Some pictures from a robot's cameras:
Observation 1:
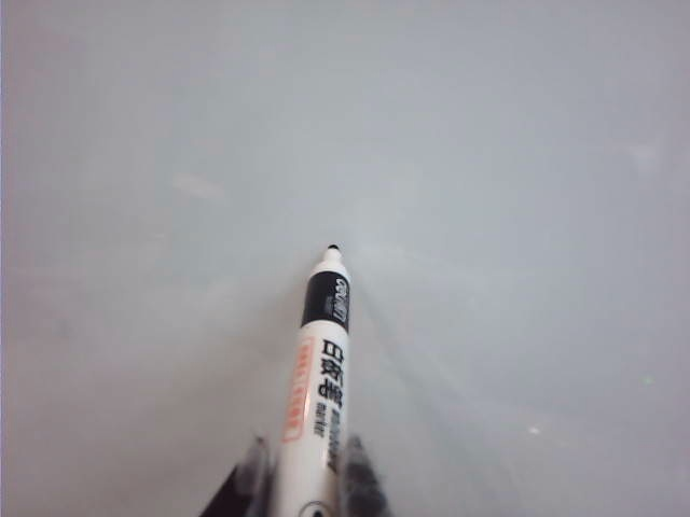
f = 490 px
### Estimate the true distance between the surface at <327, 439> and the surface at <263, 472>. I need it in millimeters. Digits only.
16

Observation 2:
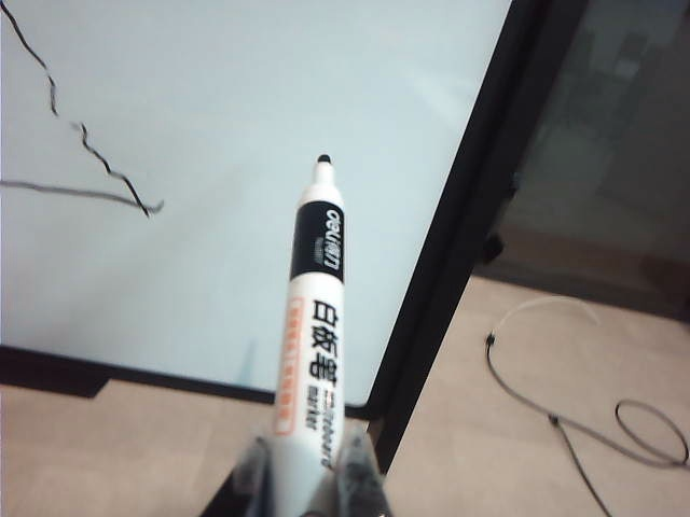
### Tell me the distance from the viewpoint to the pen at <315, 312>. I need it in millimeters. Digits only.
111

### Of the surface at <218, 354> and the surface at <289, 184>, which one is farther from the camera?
surface at <218, 354>

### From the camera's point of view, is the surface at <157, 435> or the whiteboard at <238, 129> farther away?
surface at <157, 435>

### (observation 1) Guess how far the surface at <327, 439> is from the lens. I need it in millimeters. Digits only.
97

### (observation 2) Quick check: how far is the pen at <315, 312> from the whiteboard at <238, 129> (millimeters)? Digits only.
231

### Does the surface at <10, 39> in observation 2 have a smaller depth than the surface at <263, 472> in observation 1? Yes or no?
no

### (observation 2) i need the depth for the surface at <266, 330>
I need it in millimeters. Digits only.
393

